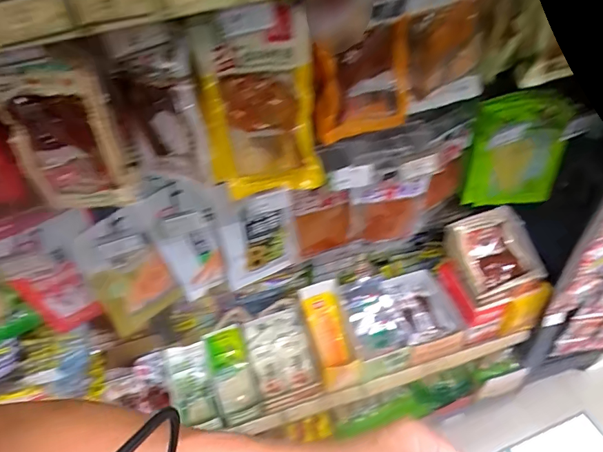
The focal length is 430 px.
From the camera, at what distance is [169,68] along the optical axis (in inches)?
20.38

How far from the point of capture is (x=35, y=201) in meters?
0.621

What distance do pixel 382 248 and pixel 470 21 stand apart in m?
0.778

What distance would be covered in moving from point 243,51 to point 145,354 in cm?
82.1

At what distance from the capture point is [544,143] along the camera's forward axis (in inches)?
34.19

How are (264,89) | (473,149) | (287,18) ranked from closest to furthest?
(287,18) < (264,89) < (473,149)

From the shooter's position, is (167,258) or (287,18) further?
(167,258)

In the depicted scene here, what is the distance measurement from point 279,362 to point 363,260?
39.5cm

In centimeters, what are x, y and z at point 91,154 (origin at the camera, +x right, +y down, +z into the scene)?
(-27.7, -9.4, 56.5)

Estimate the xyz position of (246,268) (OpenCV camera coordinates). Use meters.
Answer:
(-0.111, 0.085, 0.861)

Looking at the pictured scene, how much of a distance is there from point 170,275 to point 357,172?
39.8 cm

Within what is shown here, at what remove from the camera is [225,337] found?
103.3cm

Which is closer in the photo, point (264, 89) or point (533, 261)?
point (264, 89)

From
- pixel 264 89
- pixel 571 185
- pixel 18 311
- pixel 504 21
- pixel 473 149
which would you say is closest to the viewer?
pixel 264 89

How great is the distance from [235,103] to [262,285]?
653mm

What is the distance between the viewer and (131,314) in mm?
813

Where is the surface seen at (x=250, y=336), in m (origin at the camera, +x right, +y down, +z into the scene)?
(-0.124, 0.269, 1.040)

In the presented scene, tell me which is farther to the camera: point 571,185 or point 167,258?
point 571,185

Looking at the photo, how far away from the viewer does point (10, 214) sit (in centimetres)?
63.8

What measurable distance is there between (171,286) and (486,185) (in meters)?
0.700

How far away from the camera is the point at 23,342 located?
875 mm

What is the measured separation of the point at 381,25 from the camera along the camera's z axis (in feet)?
1.943

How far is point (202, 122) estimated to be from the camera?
59.2cm
